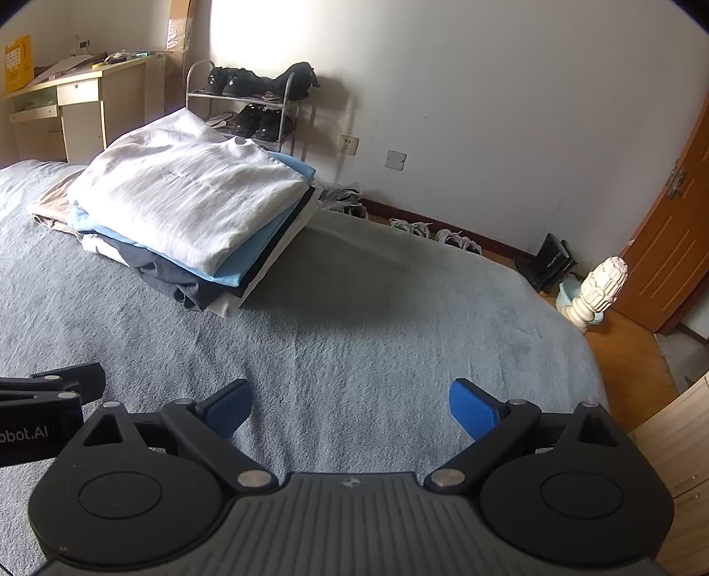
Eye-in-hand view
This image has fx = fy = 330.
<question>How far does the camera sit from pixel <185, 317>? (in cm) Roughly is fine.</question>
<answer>35</answer>
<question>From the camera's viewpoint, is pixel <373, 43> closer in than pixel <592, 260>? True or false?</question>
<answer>True</answer>
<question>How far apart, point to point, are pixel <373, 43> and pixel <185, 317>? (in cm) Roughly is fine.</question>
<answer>126</answer>
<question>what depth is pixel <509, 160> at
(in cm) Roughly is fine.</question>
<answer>127</answer>
